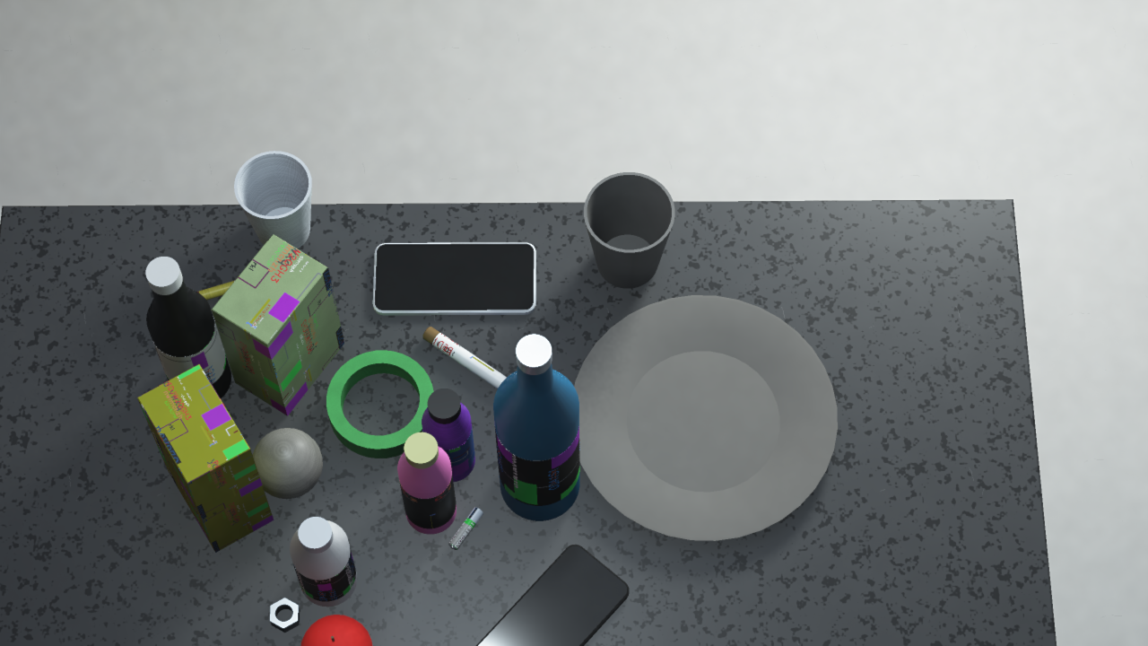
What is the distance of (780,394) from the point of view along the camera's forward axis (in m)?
2.291

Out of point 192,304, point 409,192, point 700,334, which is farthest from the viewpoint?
point 409,192

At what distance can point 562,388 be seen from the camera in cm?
206.2

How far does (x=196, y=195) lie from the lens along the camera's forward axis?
310.9 centimetres

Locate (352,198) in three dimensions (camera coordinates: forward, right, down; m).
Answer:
(3.105, -0.290, -0.163)

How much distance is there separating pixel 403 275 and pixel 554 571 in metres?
0.343

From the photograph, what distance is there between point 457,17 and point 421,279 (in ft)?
3.141

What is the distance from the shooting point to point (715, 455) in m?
2.266

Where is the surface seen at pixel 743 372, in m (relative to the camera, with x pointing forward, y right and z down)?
(2.304, 0.165, 0.048)

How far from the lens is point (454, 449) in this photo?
2.190 metres

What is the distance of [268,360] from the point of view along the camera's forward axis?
2178mm

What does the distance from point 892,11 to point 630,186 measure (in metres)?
1.043

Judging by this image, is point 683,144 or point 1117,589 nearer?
point 1117,589

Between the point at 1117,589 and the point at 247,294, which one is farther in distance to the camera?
the point at 1117,589

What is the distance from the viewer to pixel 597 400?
2282 millimetres

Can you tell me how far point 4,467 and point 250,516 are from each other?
0.839 ft

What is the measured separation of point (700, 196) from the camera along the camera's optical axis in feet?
10.187
